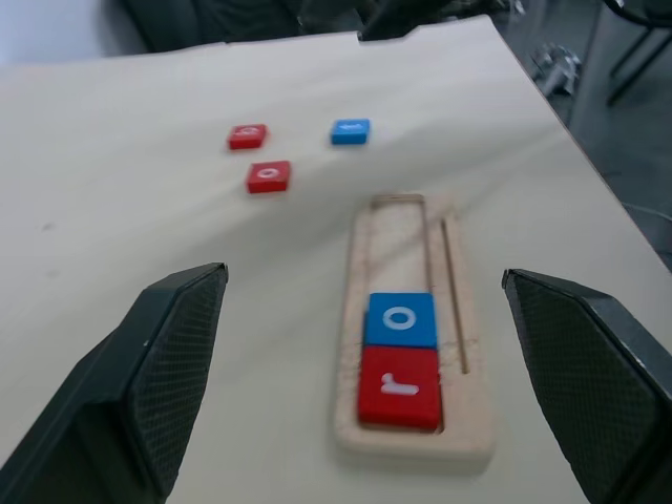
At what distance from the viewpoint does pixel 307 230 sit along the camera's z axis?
255 mm

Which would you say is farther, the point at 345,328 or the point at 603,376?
the point at 345,328

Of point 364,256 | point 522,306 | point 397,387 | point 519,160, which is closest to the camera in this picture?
point 522,306

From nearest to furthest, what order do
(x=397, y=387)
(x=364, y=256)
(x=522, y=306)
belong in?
1. (x=522, y=306)
2. (x=397, y=387)
3. (x=364, y=256)

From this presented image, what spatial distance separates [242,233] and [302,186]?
61mm

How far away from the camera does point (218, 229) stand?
268 millimetres

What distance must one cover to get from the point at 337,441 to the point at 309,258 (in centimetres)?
10.8

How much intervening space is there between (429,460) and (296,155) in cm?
24.8

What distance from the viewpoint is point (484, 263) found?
0.716ft

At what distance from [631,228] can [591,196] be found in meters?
0.033

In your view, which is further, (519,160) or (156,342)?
(519,160)

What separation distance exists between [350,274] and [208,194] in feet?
0.487

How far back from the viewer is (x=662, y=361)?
0.202 feet

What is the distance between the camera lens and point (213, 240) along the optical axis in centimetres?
25.9

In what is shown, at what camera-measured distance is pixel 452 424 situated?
0.477ft

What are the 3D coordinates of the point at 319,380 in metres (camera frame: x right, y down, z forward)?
(-0.007, 0.055, 0.179)

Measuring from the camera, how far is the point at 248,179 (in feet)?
0.960

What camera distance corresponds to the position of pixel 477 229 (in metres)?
0.238

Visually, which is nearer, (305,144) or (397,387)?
(397,387)

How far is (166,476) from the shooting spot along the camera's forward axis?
0.068 m

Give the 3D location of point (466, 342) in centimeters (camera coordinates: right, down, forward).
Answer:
(5.4, 3.6, 17.0)

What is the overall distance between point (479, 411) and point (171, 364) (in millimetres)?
119

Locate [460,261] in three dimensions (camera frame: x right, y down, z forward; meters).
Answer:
(0.063, 0.003, 0.207)
